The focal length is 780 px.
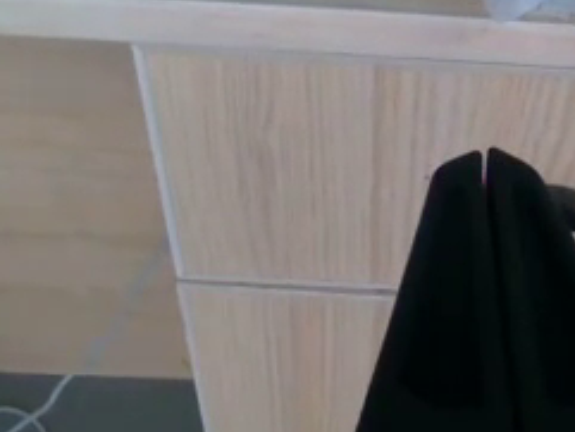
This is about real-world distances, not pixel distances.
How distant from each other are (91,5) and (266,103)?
66mm

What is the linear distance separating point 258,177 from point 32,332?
97.9cm

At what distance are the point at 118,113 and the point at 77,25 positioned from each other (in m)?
0.65

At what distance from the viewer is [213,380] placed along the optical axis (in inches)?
16.22

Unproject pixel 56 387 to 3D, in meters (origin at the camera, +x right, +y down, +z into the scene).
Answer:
(-0.335, 0.260, 1.241)

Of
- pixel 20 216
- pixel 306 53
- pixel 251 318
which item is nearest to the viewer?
pixel 306 53

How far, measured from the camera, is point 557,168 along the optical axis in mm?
293

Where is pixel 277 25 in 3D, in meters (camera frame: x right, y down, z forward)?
(-0.001, -0.065, 0.269)

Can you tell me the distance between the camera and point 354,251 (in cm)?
33.7

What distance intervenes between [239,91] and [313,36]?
0.118 ft

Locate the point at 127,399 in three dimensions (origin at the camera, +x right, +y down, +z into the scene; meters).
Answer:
(-0.227, 0.277, 1.216)

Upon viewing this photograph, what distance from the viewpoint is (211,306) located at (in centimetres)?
37.1

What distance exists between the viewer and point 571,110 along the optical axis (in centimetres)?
27.4

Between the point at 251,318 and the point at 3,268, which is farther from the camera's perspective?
the point at 3,268

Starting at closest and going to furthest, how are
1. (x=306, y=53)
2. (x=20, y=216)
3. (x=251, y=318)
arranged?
(x=306, y=53) → (x=251, y=318) → (x=20, y=216)

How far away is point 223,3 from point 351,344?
18.5cm

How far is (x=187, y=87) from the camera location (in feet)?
0.95

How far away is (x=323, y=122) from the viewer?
0.963 feet

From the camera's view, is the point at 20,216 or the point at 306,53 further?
the point at 20,216

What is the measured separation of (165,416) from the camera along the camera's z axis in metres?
1.19

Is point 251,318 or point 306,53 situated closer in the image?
point 306,53

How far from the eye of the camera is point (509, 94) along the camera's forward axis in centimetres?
27.3
